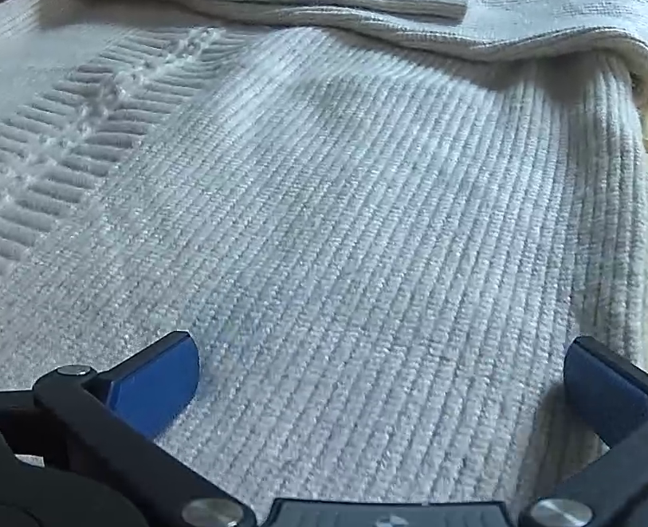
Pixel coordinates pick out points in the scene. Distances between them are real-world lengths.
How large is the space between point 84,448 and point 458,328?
112 mm

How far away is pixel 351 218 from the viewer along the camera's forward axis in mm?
196

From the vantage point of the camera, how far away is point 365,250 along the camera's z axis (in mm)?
186

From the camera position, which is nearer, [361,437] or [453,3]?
[361,437]

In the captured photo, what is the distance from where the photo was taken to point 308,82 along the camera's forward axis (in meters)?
0.26

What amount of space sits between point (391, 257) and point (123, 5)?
28.1cm

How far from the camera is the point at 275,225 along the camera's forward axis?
0.20 meters

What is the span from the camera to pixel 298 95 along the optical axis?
25.6cm

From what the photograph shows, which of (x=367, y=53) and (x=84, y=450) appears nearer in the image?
(x=84, y=450)

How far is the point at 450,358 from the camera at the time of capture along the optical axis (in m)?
0.15

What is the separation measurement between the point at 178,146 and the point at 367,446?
142 mm

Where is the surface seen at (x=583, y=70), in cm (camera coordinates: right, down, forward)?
(11.9, -8.8, 24.4)

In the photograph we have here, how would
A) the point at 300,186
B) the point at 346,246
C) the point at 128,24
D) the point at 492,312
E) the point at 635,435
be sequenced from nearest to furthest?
the point at 635,435
the point at 492,312
the point at 346,246
the point at 300,186
the point at 128,24

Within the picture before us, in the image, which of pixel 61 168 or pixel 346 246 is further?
pixel 61 168

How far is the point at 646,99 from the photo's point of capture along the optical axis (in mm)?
247

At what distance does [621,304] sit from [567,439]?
46 millimetres

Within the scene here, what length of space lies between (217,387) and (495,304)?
0.08 m

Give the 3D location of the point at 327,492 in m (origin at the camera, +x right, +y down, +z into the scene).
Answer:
(0.000, 0.052, 0.128)

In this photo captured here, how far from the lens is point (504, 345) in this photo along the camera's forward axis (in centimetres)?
15.5

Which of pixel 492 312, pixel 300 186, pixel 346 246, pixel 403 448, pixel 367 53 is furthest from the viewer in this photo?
pixel 367 53

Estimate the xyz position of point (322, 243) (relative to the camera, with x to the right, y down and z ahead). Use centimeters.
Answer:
(-0.1, -0.6, 18.8)

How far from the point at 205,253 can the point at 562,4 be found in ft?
0.83

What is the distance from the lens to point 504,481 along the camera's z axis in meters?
0.13
